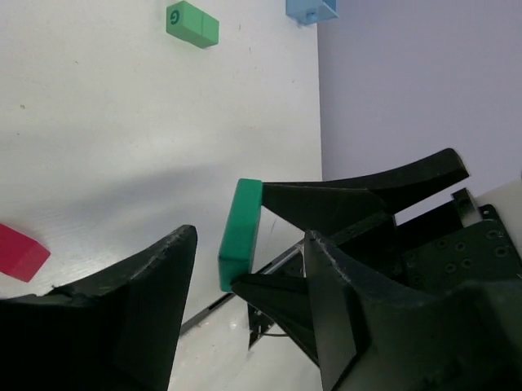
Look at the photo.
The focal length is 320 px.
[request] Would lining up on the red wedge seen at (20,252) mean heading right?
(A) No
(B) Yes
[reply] A
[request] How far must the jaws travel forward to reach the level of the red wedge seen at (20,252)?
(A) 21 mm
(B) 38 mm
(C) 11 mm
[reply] B
